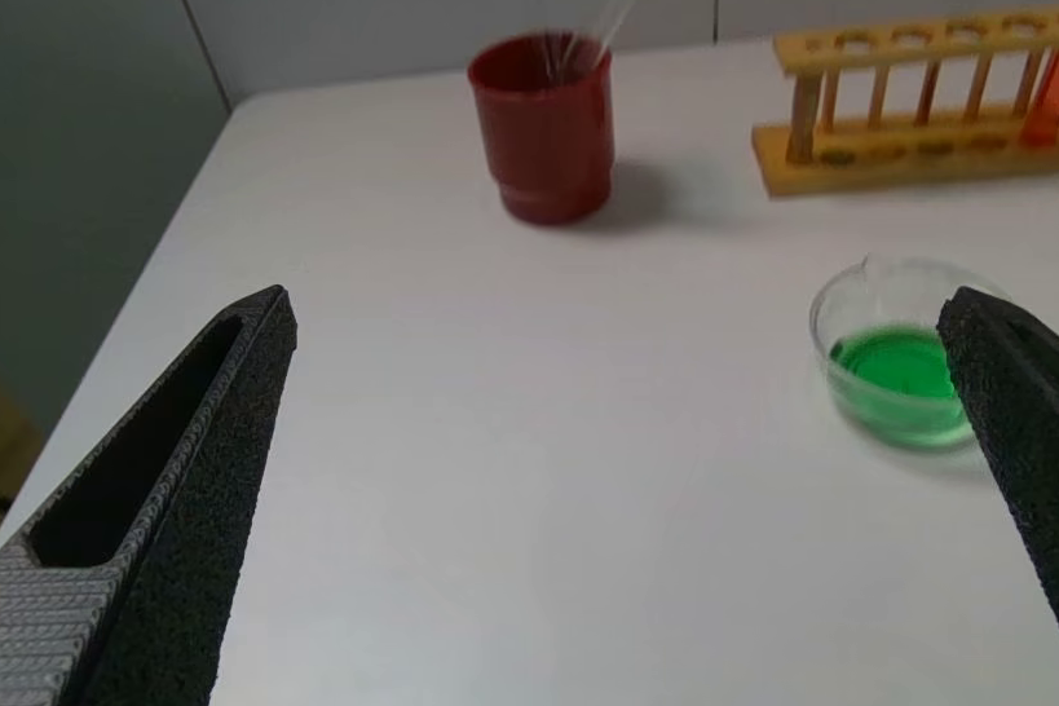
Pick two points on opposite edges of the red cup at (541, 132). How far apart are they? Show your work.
Actual span ~ 11.4 cm
Edge pixels: (538, 34), (544, 224)
Span in the image = sqrt((544 - 538)**2 + (224 - 34)**2) = 190 px
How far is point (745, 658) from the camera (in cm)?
30.5
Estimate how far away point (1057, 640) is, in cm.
29.5
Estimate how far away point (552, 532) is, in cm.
35.2
